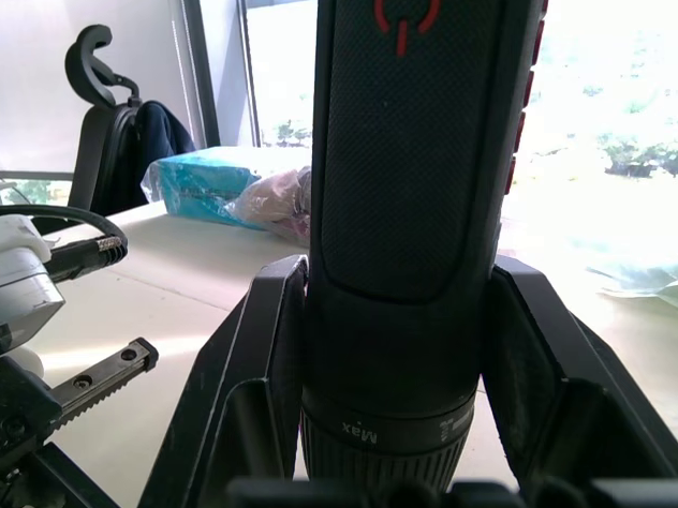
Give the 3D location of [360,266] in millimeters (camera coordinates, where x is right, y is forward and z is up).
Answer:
(4, 73, -2)

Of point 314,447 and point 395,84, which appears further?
point 314,447

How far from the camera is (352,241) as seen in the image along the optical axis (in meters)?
0.072

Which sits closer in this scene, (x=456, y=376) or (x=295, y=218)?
(x=456, y=376)

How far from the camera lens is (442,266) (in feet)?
0.228

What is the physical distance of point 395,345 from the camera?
75 millimetres

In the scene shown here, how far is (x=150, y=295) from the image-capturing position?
0.414 metres

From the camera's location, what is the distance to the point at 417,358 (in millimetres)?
75

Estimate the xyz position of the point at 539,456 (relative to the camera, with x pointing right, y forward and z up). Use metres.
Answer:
(0.030, 0.063, -0.030)

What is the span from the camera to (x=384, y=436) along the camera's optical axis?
0.081m

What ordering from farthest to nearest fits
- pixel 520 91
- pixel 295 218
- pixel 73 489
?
pixel 295 218 > pixel 73 489 > pixel 520 91

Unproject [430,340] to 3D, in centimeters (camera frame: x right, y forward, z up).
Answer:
(1.6, 7.4, -1.5)

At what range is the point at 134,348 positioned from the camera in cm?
19.6

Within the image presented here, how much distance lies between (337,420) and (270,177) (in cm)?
44.2

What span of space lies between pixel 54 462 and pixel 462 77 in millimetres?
184

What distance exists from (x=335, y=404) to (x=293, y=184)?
0.417 m

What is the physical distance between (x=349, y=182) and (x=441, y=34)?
2.6 centimetres

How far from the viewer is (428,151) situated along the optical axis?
6.4 cm

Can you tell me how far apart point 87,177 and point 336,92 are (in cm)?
99.9

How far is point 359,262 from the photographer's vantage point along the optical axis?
73 millimetres

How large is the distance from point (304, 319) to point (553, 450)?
0.048m

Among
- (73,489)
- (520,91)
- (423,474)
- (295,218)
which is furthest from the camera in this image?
(295,218)
